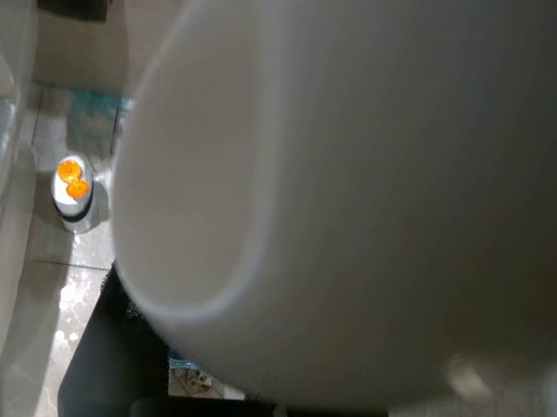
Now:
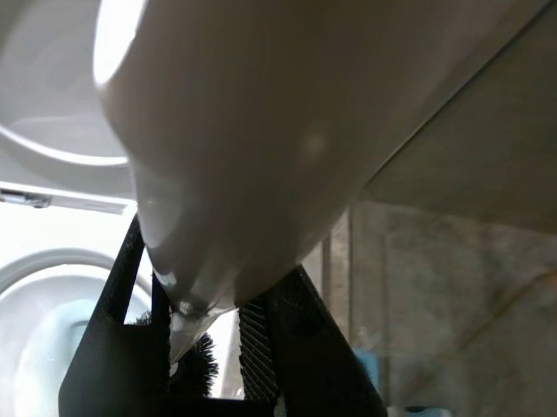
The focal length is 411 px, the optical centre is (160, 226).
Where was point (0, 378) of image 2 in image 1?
out of view
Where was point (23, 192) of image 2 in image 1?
out of view
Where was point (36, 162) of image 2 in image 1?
out of view
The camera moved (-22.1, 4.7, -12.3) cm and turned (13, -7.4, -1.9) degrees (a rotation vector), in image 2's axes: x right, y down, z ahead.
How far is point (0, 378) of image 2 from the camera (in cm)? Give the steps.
Same point in image 1: out of view, so can't triangulate
Depth ≈ 57.4 cm
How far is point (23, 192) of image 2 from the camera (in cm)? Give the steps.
Same point in image 1: out of view, so can't triangulate
Depth ≈ 52.2 cm
